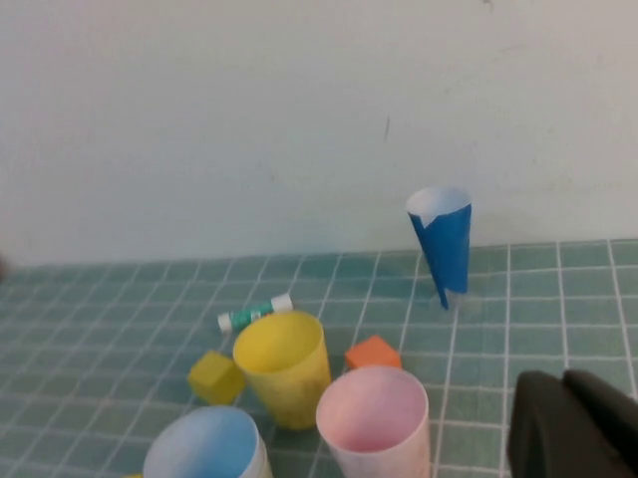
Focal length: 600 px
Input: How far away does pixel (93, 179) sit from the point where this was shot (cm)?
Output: about 77.4 centimeters
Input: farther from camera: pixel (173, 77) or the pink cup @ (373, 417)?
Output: pixel (173, 77)
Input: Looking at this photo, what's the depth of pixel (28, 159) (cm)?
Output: about 77.9 centimeters
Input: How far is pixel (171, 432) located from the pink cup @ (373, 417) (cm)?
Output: about 15.4 centimeters
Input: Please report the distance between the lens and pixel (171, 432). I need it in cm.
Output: about 41.9 centimeters
